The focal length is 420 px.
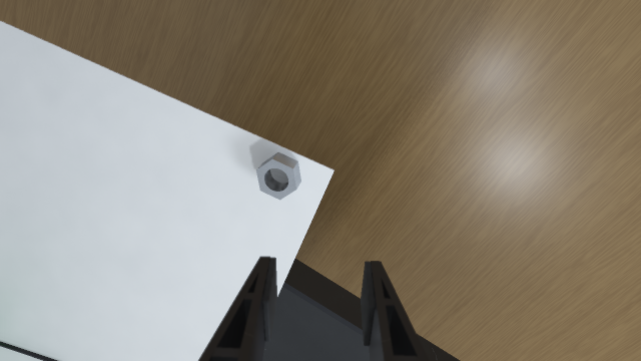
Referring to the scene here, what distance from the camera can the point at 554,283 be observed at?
3.509ft

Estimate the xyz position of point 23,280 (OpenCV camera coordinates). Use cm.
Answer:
(-20.7, 7.0, 29.1)

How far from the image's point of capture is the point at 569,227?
3.283ft

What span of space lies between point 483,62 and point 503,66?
0.042 metres

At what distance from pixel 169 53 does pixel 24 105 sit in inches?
34.01

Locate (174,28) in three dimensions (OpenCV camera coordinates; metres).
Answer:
(-0.348, -0.362, 0.996)

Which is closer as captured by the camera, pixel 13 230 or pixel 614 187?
pixel 13 230

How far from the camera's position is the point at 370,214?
3.592ft

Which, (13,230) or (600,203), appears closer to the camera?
(13,230)

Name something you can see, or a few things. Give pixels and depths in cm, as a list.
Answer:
- nut (271, 183): 21.4 cm

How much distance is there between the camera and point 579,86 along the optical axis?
2.862ft

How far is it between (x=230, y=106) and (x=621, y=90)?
0.867 m

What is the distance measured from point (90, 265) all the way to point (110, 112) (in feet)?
0.363

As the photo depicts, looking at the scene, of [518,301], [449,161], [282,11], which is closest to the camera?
[282,11]

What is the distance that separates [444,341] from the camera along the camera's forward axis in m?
1.218

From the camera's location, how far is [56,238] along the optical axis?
268mm

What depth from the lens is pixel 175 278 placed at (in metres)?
0.261

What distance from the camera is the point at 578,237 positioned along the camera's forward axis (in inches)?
39.63
